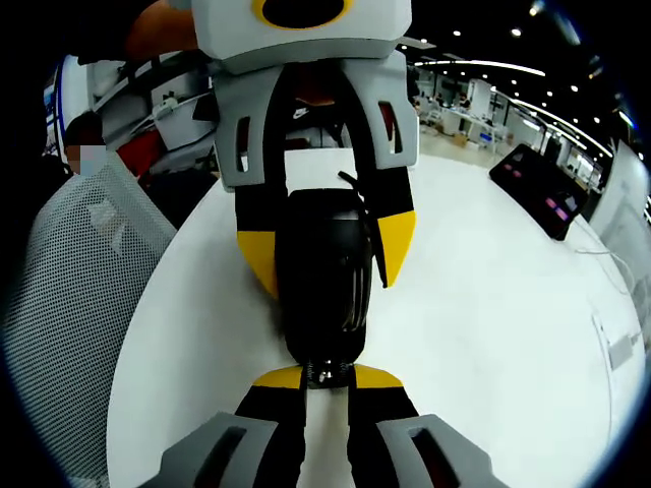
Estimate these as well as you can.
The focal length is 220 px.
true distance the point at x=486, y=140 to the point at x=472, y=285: 190.9 inches
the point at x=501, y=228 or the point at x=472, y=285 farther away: the point at x=501, y=228
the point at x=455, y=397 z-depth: 4.1 inches
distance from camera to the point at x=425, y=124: 135.1 inches
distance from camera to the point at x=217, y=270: 7.5 inches
